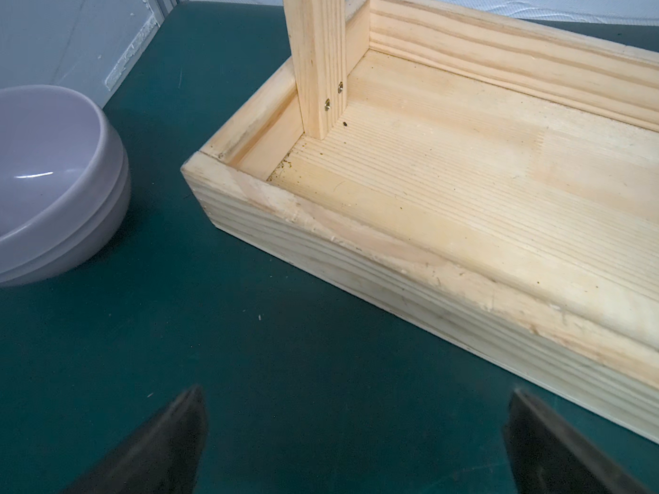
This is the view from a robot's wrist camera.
Point 167,158 and point 221,336: which one is nearer to the camera? Reply in plain English.

From the camera's viewpoint, the closer of point 167,158 and point 221,336 is point 221,336.

